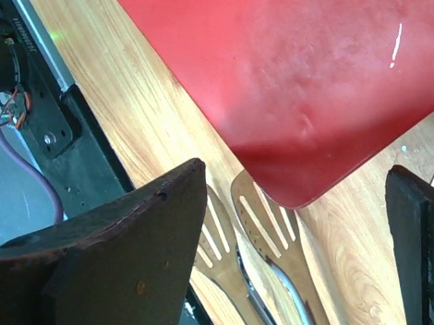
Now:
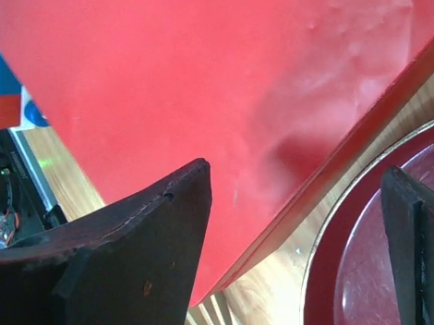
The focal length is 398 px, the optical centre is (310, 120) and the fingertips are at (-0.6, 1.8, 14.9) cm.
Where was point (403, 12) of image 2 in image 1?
out of view
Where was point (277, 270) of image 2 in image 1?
[369, 170]
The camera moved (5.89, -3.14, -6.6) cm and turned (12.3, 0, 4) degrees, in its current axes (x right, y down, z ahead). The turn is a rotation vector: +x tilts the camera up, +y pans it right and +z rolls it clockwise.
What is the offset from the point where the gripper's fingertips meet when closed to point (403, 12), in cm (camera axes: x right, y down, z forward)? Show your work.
Same point in image 1: out of view, so can't triangulate
Depth ≈ 13.6 cm
Right of the camera = (x - centre x) * depth / focal length = (403 - 310) * 13.6 / 398 = 3.2 cm
Down from the camera = (y - centre y) * depth / focal length = (12 - 120) * 13.6 / 398 = -3.7 cm
From the fingertips = (right, down, depth) - fingertips = (3.2, -3.7, 13.6) - (-0.6, 1.8, 14.9) = (3.8, -5.5, -1.3) cm
Between the fingers? no
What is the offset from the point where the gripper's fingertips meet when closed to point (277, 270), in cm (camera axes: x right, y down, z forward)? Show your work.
Same point in image 1: (369, 170)
Lens distortion: small
With the camera's turn undone = (369, 170) rotated by (-12.3, 0, -4) degrees = (379, 256)
Shift in x = 379 - 277 = 102 px
Pixels from centre = 379 - 310 = 69 px
Depth = (focal length * move right - pixels from centre * move ahead) / shift = (398 * 5.89 - 69 * (-6.6)) / 102 = (2344.22 - (-455.4)) / 102 = 2799.62 / 102 = 27.4 cm
Right of the camera = (x - centre x) * depth / focal length = (277 - 310) * 27.4 / 398 = -2.3 cm
Down from the camera = (y - centre y) * depth / focal length = (270 - 120) * 27.4 / 398 = 10.3 cm
From the fingertips = (right, down, depth) - fingertips = (-2.3, 10.3, 27.4) - (-0.6, 1.8, 14.9) = (-1.7, 8.5, 12.5) cm
Between the fingers? no
